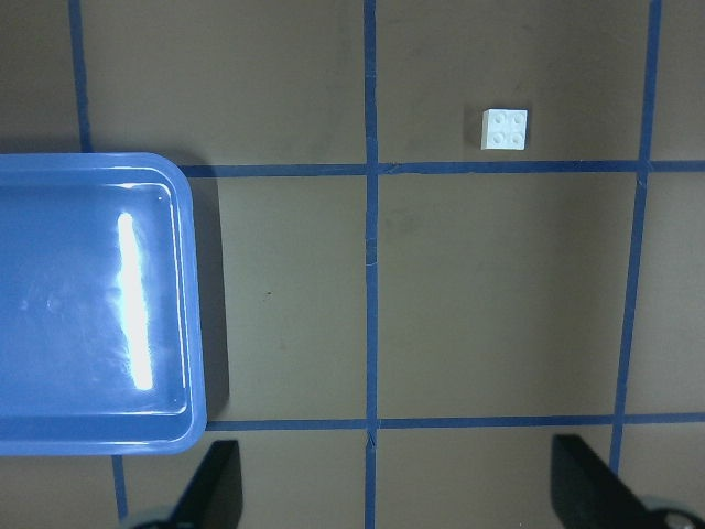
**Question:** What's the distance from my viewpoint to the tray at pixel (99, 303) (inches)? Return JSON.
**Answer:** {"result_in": 18.1}

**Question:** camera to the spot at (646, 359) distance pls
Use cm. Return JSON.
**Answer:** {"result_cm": 48.1}

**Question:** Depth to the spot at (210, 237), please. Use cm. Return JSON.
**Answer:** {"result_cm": 45.3}

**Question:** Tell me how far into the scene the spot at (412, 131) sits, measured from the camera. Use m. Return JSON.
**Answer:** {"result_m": 0.439}

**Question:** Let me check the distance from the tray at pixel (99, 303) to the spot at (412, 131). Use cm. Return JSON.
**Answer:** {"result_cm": 31.7}

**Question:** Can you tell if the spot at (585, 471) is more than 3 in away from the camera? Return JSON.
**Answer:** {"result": true}

